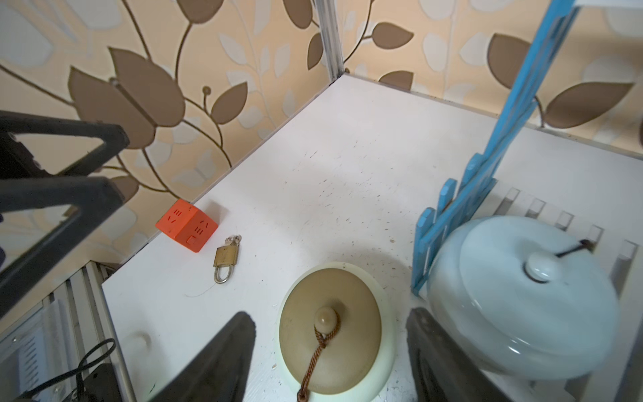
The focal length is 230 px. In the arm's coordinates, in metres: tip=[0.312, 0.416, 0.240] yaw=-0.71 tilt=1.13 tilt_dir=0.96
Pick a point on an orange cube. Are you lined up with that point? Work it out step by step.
Orange cube: pixel (186, 223)
Where the gripper would land if lowered straight down: (357, 353)
Offset right in the image ≈ -0.276 m
Offset up in the image ≈ 0.175 m
Image right, in the arm's axes = (cos(yaw), sin(yaw)) = (cos(-0.71), sin(-0.71)) = (0.758, -0.652)
Image up, in the arm's axes = (-sin(yaw), cos(yaw)) = (0.652, 0.758)
Move = offset right × image right + offset up × image up = -0.276 × (0.758, -0.652) + 0.175 × (0.652, 0.758) = (-0.095, 0.313) m
Target = tip + move = (0.312, 0.416) + (-0.095, 0.313) = (0.217, 0.729) m
Distance to move = √((-0.095)² + 0.313²) = 0.327 m
Lined up (within 0.02 m)? 0.327 ≥ 0.02, so no
